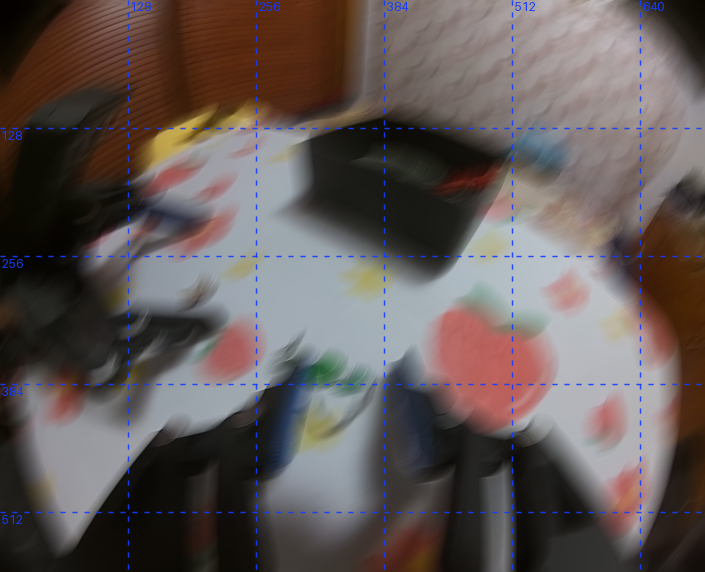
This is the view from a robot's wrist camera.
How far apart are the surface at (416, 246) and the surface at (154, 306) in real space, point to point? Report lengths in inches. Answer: about 7.2 inches
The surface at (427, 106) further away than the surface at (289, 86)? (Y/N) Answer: Y
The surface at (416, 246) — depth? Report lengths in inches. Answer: about 6.9 inches
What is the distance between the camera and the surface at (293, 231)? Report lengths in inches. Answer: about 7.6 inches
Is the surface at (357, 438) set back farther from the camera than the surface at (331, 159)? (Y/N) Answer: N
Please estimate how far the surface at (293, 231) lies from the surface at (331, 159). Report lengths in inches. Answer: about 2.3 inches
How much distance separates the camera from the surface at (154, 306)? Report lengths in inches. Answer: about 5.9 inches
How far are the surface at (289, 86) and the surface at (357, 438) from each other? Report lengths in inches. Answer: about 48.7 inches
